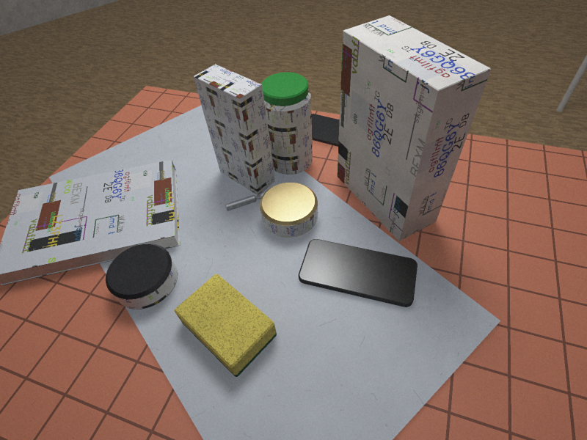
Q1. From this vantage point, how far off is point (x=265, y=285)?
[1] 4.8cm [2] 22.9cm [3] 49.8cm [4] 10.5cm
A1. [3] 49.8cm

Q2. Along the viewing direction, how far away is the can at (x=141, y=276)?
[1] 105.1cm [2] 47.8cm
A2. [2] 47.8cm

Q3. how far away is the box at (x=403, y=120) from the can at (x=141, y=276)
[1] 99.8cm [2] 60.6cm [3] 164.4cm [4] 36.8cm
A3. [4] 36.8cm

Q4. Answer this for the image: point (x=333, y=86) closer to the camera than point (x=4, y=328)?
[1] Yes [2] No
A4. [2] No

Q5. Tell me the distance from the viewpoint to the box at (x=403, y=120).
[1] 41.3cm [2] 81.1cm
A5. [1] 41.3cm

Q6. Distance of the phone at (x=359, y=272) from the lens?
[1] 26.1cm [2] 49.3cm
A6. [2] 49.3cm

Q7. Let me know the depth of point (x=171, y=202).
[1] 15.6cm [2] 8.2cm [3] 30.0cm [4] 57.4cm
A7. [4] 57.4cm

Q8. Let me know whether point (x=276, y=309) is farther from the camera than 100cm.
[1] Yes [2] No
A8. [2] No

